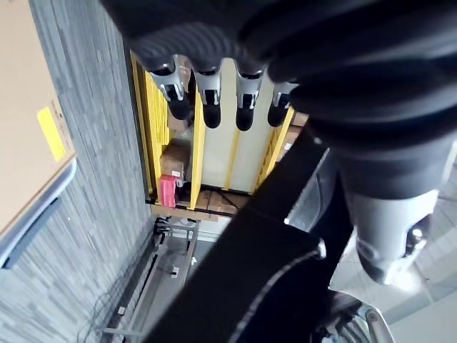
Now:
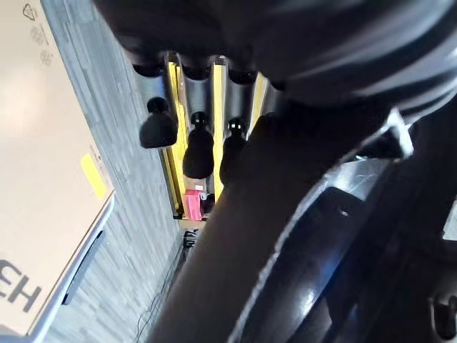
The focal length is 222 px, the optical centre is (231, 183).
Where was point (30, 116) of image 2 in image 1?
out of view
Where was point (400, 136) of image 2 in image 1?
moved
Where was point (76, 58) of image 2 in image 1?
[53, 15]
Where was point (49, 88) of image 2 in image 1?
[10, 29]
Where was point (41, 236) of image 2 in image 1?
out of view
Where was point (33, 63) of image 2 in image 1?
out of view
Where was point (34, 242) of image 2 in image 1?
out of view
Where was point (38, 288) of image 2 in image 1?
out of view
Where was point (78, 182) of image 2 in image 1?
[32, 137]
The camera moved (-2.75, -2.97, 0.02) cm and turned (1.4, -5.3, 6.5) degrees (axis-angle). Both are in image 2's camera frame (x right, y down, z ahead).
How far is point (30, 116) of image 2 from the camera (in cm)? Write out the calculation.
In image 1: out of view, so can't triangulate
Depth by eye ≈ 31.7 cm
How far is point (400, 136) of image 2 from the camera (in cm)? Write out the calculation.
In image 1: it moved, so can't triangulate
Depth by eye ≈ 6.3 cm
